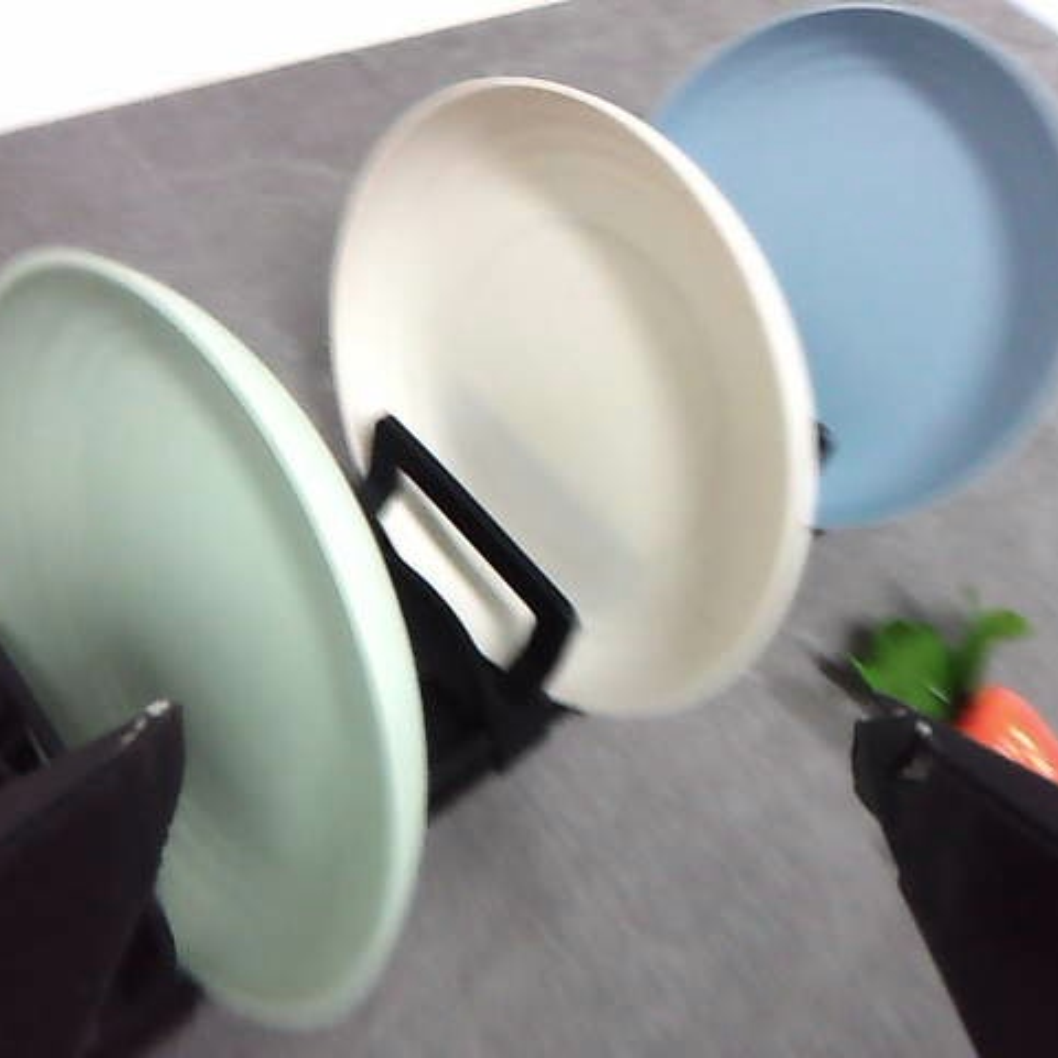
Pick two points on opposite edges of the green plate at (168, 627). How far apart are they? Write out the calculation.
Physical size ≈ 19.5 cm
Edges: (5, 268), (392, 948)
Size in pixels = √((392 - 5)² + (948 - 268)²) = 782 px
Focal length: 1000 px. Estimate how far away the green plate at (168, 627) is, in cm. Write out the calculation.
Distance = focal length × physical size / size in pixels = 1000 × 19.5 / 782 = 24.9 cm
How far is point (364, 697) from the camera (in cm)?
21.1
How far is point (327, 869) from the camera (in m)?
0.244
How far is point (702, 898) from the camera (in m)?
0.354
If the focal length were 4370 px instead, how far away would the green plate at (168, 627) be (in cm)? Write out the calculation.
Distance = focal length × physical size / size in pixels = 4370 × 19.5 / 782 = 109.0 cm
